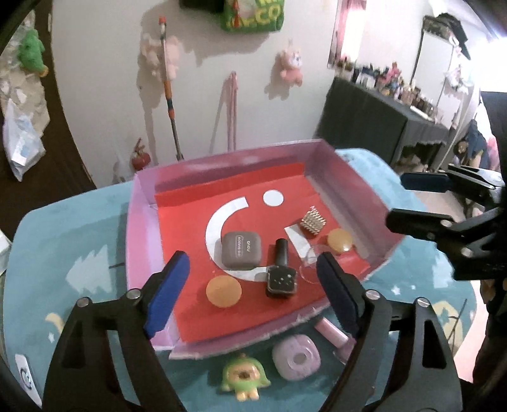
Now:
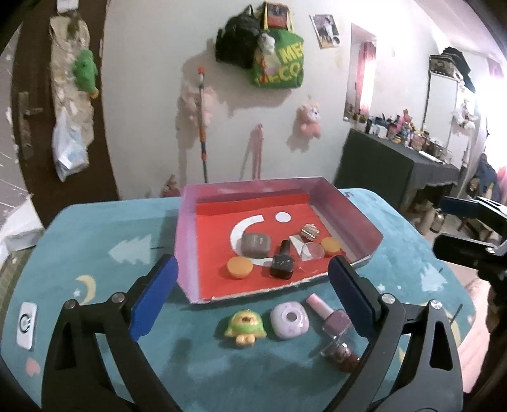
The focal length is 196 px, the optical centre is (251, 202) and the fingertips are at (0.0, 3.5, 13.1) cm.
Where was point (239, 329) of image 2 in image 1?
[237, 387]
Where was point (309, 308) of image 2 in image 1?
[319, 336]
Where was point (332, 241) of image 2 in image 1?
[342, 235]
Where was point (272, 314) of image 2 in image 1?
[275, 356]
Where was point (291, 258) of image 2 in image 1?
[292, 271]
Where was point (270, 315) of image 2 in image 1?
[273, 356]
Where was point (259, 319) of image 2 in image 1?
[260, 369]
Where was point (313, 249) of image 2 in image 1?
[319, 249]
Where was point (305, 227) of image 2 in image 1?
[306, 217]
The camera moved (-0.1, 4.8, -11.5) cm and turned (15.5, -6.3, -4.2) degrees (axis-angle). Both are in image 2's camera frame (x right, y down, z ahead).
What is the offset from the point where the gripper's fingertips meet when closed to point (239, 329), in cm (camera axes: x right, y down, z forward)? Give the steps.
In image 1: (237, 387)
Lens distortion: too large to triangulate
Depth by eye: about 18.4 cm
Right of the camera: about -1.4 cm
Down from the camera: about 14.2 cm
Offset = (right, down, depth) - fingertips = (-1.4, 14.2, 18.4) - (0.0, 3.5, 13.1) = (-1.4, 10.7, 5.3) cm
If I closed now, would that point be between the fingertips? no
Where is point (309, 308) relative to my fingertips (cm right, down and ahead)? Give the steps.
In image 1: (319, 336)
Lens distortion: too large to triangulate
Depth by eye: about 23.7 cm
Right of the camera: about 8.1 cm
Down from the camera: about 14.9 cm
Offset = (right, down, depth) - fingertips = (8.1, 14.9, 23.7) - (0.0, 3.5, 13.1) = (8.1, 11.4, 10.6) cm
If I closed now, would that point be between the fingertips? no
